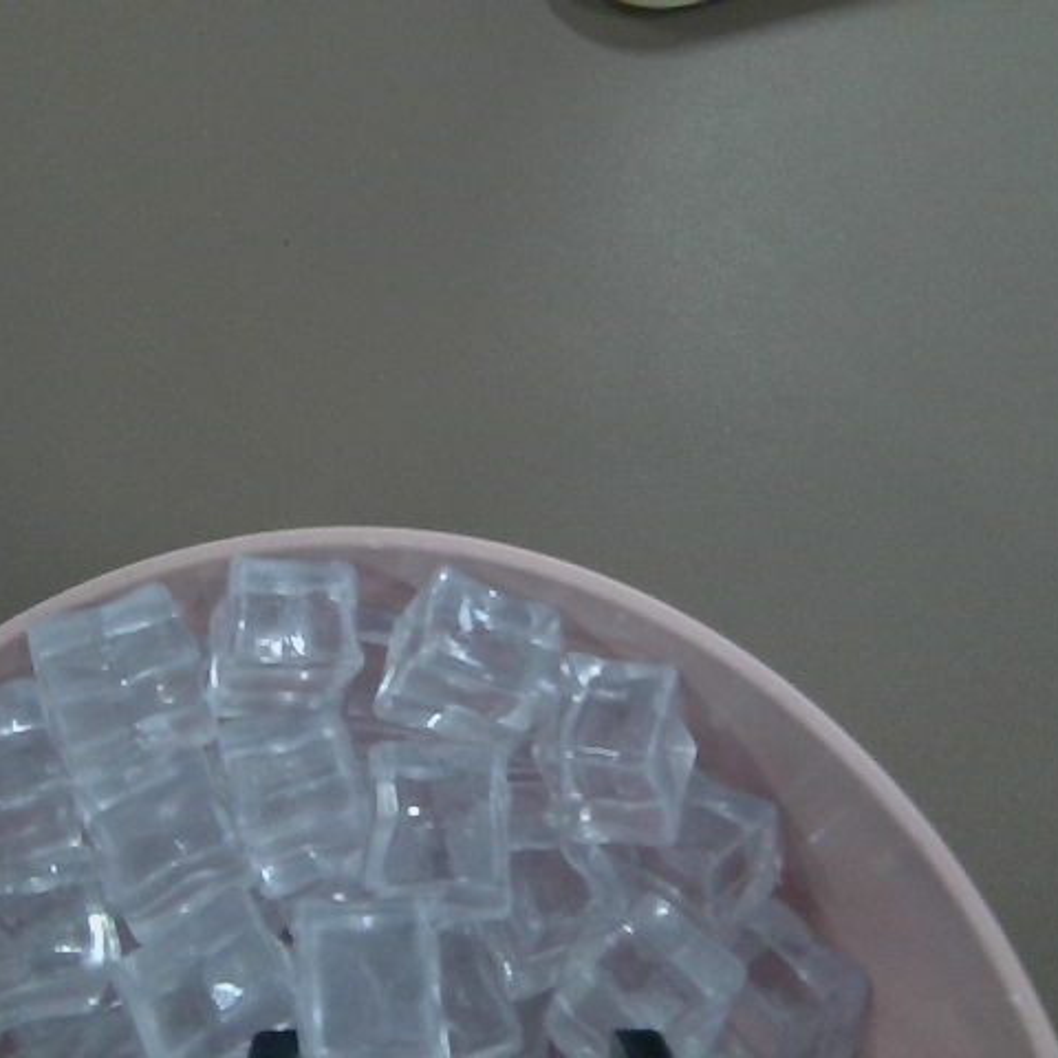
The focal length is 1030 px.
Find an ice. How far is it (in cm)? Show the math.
Position in the image: (474, 651)
Endpoints: (394, 637), (556, 679)
Apparent size = √((556 - 394)² + (679 - 637)²) = 167 px
True size ≈ 2.7 cm
Depth = focal length · true size / apparent size = 1030 · 2.7 / 167 = 16.7 cm
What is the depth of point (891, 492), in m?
0.264
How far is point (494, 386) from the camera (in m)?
0.283
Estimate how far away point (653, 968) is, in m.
0.165
